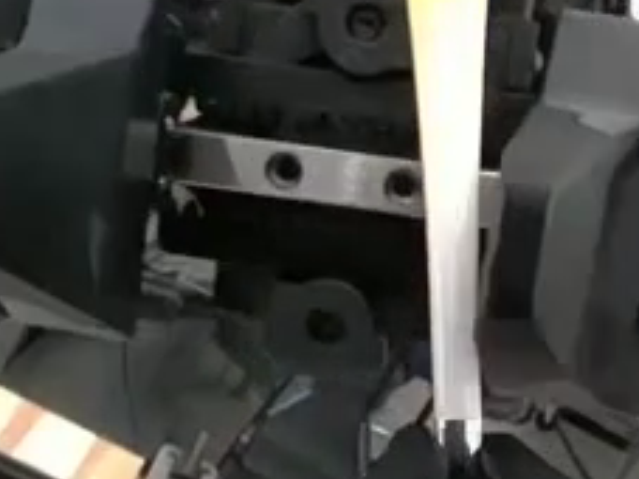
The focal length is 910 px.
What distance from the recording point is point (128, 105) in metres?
0.137

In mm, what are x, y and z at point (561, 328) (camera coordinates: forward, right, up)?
(125, 34, -12)

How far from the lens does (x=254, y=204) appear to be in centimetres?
16.4

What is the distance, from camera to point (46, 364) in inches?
91.86

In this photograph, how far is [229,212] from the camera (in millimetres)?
165

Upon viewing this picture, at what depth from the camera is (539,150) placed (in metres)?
0.130

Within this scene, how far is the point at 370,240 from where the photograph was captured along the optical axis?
0.161 meters

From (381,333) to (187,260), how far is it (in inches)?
1.53

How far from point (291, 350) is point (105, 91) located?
5.7cm

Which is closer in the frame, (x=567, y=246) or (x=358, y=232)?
(x=567, y=246)

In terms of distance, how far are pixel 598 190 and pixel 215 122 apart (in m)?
0.068

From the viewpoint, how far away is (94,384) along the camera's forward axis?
2.369 meters

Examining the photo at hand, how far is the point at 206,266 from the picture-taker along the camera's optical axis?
171 mm

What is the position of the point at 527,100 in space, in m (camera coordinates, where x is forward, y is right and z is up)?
(0.153, 0.035, 0.023)

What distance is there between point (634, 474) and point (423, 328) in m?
4.083
